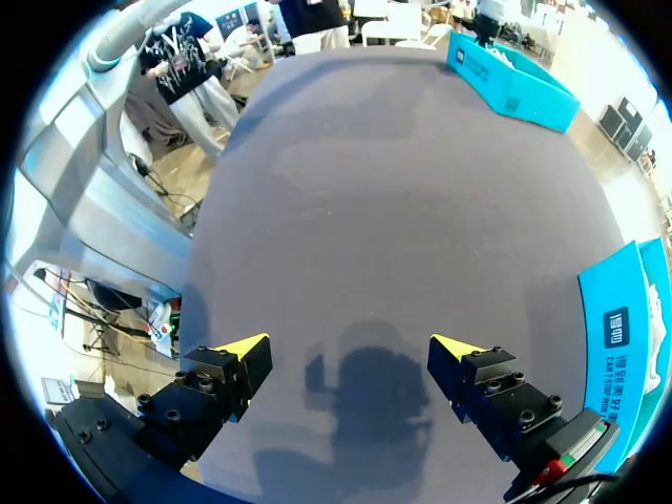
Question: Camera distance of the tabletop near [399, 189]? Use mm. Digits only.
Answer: 298

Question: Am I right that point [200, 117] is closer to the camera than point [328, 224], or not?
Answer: No

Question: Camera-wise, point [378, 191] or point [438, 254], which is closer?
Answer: point [438, 254]

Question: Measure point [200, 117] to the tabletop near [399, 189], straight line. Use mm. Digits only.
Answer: 1551

